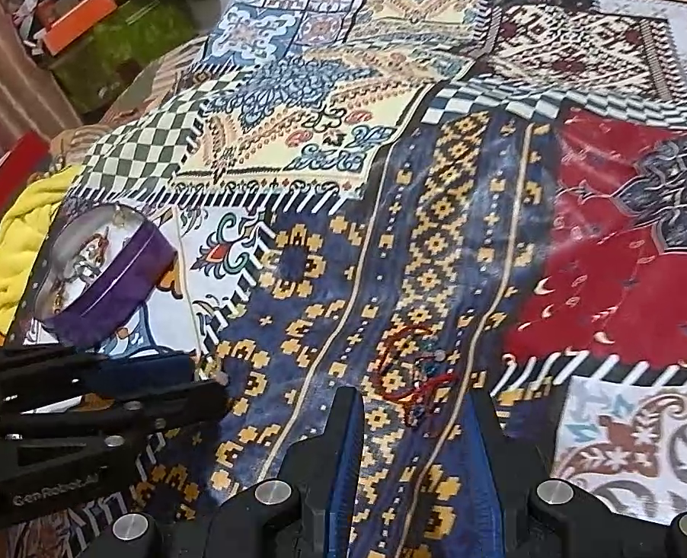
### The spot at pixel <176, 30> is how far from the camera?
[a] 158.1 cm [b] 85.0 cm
[a] 158.1 cm

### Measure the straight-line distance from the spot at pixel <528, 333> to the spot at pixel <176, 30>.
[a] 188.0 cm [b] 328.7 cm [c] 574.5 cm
[a] 188.0 cm

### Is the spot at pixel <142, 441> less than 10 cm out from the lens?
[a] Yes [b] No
[b] No

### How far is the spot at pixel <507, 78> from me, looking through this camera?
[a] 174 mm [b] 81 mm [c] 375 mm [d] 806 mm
[c] 375 mm

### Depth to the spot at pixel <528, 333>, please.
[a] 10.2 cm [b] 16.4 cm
[b] 16.4 cm

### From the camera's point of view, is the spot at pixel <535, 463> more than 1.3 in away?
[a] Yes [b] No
[a] Yes

